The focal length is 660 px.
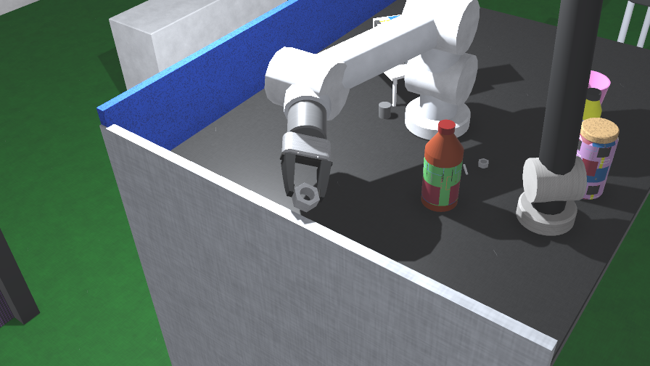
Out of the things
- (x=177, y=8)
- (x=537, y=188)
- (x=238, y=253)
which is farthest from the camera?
(x=177, y=8)

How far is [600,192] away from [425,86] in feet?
1.318

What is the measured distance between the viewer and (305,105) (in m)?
1.129

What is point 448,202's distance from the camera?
4.047ft

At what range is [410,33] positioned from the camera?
1227 mm

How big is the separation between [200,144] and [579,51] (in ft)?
2.625

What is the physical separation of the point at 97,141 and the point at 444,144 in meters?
2.024

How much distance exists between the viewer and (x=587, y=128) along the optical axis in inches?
46.70

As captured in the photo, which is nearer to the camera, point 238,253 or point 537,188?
point 537,188

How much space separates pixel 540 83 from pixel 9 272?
1570 mm

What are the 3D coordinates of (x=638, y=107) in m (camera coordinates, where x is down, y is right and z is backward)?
(-0.173, 0.714, -1.498)

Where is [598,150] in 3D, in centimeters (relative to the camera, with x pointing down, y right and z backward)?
(-5.8, 49.0, -117.8)

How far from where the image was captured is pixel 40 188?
2.571 meters

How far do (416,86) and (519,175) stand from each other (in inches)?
11.03

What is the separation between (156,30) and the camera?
2.545 meters

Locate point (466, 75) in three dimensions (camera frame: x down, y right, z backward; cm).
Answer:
(-22.2, 29.2, -135.4)

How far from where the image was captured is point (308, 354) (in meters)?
1.247

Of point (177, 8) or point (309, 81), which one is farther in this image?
point (177, 8)

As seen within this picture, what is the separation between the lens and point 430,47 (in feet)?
4.153

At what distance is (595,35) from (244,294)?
77.4 centimetres

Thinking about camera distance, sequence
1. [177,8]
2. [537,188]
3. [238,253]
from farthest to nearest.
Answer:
[177,8] > [238,253] > [537,188]

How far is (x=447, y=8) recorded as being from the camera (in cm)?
123.4
